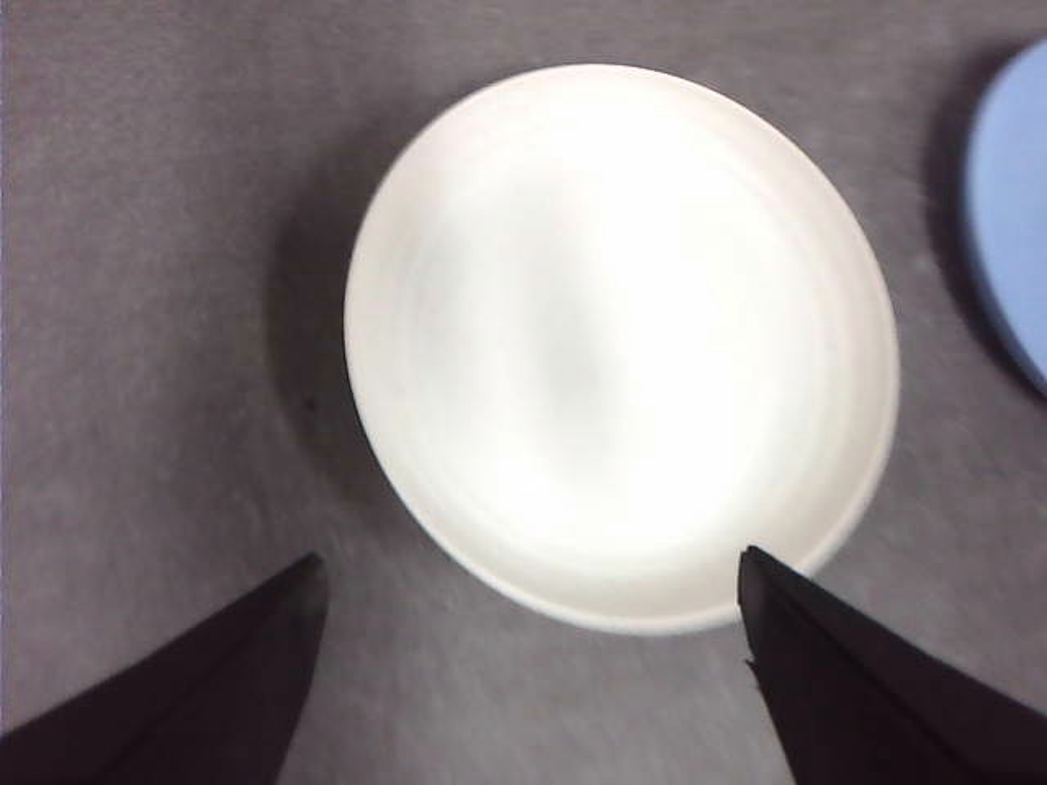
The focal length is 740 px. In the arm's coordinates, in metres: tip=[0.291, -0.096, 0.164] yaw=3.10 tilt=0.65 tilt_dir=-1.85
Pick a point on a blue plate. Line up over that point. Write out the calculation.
Blue plate: pixel (1005, 183)
Spot straight below the gripper: (465, 588)
Error right in the picture ≈ 0.236 m
Error up in the picture ≈ 0.176 m
Picture right, in the arm's axes = (cos(yaw), sin(yaw)) = (cos(3.10), sin(3.10)) = (-0.999, 0.042)
Picture up, in the arm's axes = (-sin(yaw), cos(yaw)) = (-0.042, -0.999)
Move = error right * picture right + error up * picture up = 0.236 * (-0.999, 0.042) + 0.176 * (-0.042, -0.999) = (-0.243, -0.166) m
Target = tip + move = (0.291, -0.096) + (-0.243, -0.166) = (0.048, -0.262) m
Distance to move = sqrt((-0.243)^2 + (-0.166)^2) = 0.294 m
Lined up to begin with (within 0.02 m)? 0.294 >= 0.02, so no
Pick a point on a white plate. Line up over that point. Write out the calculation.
White plate: pixel (624, 344)
Spot straight below the gripper: (465, 588)
Error right in the picture ≈ 0.058 m
Error up in the picture ≈ 0.093 m
Picture right, in the arm's axes = (cos(yaw), sin(yaw)) = (cos(3.10), sin(3.10)) = (-0.999, 0.042)
Picture up, in the arm's axes = (-sin(yaw), cos(yaw)) = (-0.042, -0.999)
Move = error right * picture right + error up * picture up = 0.058 * (-0.999, 0.042) + 0.093 * (-0.042, -0.999) = (-0.062, -0.090) m
Target = tip + move = (0.291, -0.096) + (-0.062, -0.090) = (0.229, -0.186) m
Distance to move = sqrt((-0.062)^2 + (-0.090)^2) = 0.109 m
Lined up to begin with (within 0.02 m)? 0.109 >= 0.02, so no
